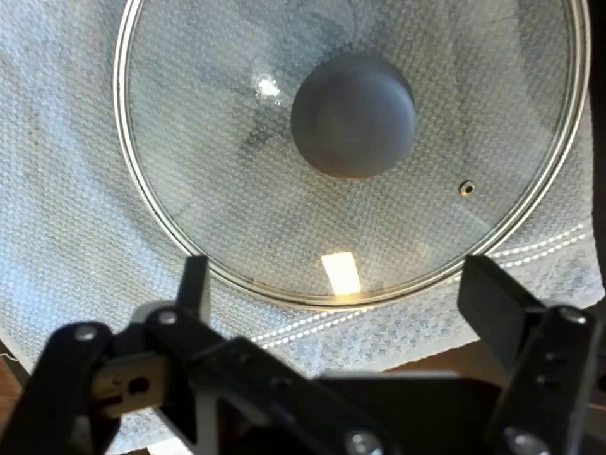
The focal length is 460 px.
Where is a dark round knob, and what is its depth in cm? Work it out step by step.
Location: (352, 122)
Edges: (291, 115), (415, 115)
Size in the image = 415 - 291 = 124 px
Real size ≈ 5.7 cm
Distance from the camera = focal length × real size / size in the image = 460 × 5.7 / 124 = 21.1 cm
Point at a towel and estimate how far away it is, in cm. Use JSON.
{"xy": [58, 250], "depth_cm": 31.4}
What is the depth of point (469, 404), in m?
0.088
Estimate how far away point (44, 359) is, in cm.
9.8
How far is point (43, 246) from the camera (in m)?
0.313
